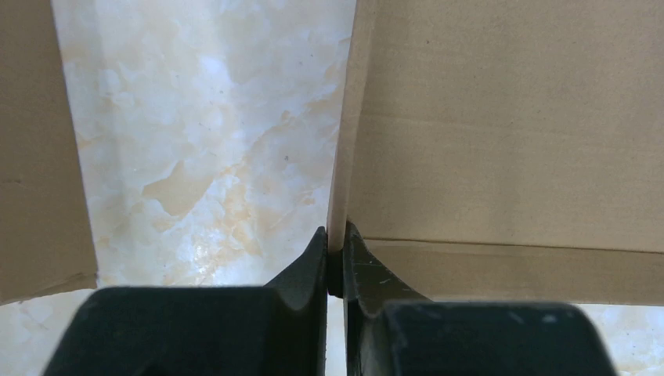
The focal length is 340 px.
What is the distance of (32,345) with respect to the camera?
0.655 feet

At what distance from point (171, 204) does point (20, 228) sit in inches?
2.67

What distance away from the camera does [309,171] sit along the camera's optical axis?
20.6 cm

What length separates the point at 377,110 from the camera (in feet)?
0.447

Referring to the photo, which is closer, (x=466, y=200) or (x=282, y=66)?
(x=466, y=200)

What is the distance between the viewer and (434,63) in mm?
132

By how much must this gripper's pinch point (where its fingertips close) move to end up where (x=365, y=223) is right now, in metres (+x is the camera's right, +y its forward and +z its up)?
(0.012, 0.004, 0.003)

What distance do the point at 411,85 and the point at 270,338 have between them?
12.0 cm

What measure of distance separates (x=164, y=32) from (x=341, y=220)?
0.175 meters

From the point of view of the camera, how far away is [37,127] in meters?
0.178

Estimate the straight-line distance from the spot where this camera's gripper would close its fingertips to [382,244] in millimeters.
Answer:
24

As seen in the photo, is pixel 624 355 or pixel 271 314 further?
pixel 624 355

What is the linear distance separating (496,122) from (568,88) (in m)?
0.032

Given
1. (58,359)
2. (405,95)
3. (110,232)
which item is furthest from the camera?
(110,232)

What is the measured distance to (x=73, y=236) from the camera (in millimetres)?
188

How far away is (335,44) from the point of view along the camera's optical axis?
0.208m

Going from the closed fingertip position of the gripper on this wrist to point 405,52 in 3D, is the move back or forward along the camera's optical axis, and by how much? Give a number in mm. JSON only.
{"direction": "back", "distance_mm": 19}

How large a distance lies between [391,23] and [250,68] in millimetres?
110

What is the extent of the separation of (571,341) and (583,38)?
14.7 cm

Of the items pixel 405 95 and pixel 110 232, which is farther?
pixel 110 232

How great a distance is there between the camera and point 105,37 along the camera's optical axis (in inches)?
8.14

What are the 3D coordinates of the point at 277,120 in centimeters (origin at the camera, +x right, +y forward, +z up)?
(-3.7, 20.6, 4.1)

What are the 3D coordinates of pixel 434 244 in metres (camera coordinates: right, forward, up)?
(0.046, 0.161, -0.027)

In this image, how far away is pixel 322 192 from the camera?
0.674ft

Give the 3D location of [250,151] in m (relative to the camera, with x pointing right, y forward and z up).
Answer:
(-0.053, 0.205, 0.022)

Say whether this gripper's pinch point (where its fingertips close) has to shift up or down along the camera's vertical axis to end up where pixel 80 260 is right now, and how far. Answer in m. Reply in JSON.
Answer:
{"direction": "down", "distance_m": 0.022}

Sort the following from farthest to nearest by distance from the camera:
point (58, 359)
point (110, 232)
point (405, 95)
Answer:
point (110, 232) > point (405, 95) > point (58, 359)
